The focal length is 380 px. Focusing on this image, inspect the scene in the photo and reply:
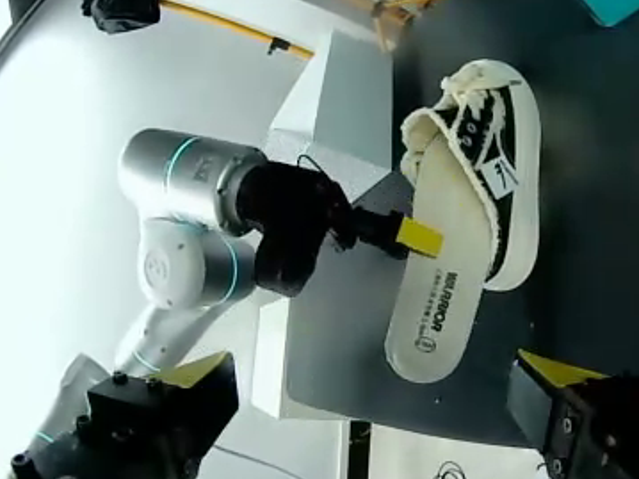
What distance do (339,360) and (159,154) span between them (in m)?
0.420

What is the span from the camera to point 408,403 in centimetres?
41.1

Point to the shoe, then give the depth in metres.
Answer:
(490, 161), 0.295 metres

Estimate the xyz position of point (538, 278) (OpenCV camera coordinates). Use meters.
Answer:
(0.190, 0.036, 0.288)

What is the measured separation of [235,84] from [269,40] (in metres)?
0.449

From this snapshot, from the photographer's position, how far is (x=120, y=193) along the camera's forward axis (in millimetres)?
1538

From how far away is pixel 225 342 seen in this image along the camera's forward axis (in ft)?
5.268

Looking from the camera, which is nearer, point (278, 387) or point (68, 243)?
point (278, 387)

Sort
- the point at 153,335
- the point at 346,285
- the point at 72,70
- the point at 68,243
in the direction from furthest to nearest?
1. the point at 72,70
2. the point at 68,243
3. the point at 346,285
4. the point at 153,335

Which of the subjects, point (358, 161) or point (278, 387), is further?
point (278, 387)

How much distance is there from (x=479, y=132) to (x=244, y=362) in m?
1.542

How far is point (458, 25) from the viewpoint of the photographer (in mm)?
496

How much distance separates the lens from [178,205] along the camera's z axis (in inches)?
15.01

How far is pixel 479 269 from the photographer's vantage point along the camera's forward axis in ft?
0.952

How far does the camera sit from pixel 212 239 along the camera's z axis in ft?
1.359

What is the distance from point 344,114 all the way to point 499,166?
33.5 centimetres

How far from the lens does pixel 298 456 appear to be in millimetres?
1587

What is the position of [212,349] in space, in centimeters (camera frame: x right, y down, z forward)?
(-48.4, 48.6, 157.8)
